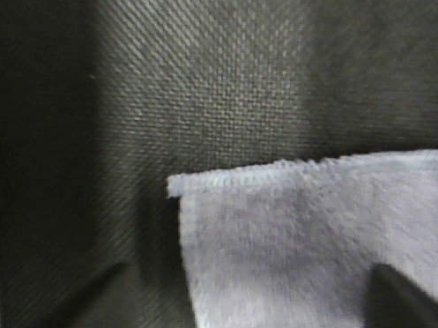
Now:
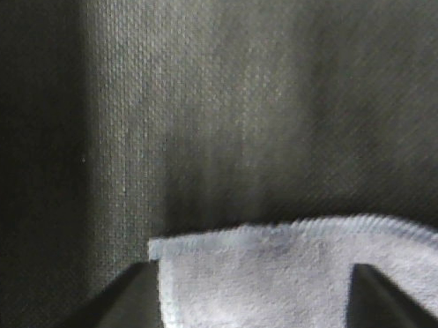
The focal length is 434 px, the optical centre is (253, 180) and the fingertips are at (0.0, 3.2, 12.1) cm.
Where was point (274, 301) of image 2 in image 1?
[315, 249]
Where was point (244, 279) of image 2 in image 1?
[281, 222]
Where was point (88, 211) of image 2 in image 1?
[97, 139]
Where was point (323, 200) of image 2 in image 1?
[380, 130]
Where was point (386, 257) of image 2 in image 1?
out of view
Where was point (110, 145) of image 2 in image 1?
[124, 61]
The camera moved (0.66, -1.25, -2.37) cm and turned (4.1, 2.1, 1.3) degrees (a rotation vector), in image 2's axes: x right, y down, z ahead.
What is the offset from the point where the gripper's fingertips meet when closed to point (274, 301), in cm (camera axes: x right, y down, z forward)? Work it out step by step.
In image 1: (315, 249)
Lens distortion: small
Without the rotation = (315, 249) rotated by (-4.1, -2.1, -1.3) degrees = (302, 280)
Shift in x = 302 − 274 = 28 px
Pixels from centre = 302 − 253 = 49 px
Depth = (focal length × move right − pixels from centre × move ahead) ÷ shift = (434 × 0.66 − 49 × (-2.37)) ÷ 28 = (286.44 − (-116.13)) ÷ 28 = 402.57 ÷ 28 = 14.4 cm
Right of the camera = (x − centre x) × depth ÷ focal length = (274 − 253) × 14.4 ÷ 434 = 0.7 cm
Down from the camera = (y − centre y) × depth ÷ focal length = (301 − 180) × 14.4 ÷ 434 = 4.0 cm
From the fingertips = (right, down, depth) − fingertips = (0.7, 4.0, 14.4) − (0.0, 3.2, 12.1) = (0.7, 0.8, 2.3) cm
Between the fingers? no
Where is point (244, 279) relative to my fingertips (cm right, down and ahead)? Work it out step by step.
In image 1: (281, 222)
Lens distortion: small
Without the rotation = (281, 222) rotated by (-4.1, -2.1, -1.3) degrees = (267, 253)
Shift in y = 253 − 279 = -26 px
Pixels from centre = 253 − 180 = 73 px
Depth = (focal length × move down − pixels from centre × move ahead) ÷ shift = (434 × (-1.25) − 73 × (-2.37)) ÷ (-26) = (-542.5 − (-173.01)) ÷ (-26) = -369.49 ÷ (-26) = 14.2 cm
Right of the camera = (x − centre x) × depth ÷ focal length = (244 − 253) × 14.2 ÷ 434 = -0.3 cm
Down from the camera = (y − centre y) × depth ÷ focal length = (279 − 180) × 14.2 ÷ 434 = 3.2 cm
From the fingertips = (right, down, depth) − fingertips = (-0.3, 3.2, 14.2) − (0.0, 3.2, 12.1) = (-0.3, 0.0, 2.1) cm
Between the fingers? no
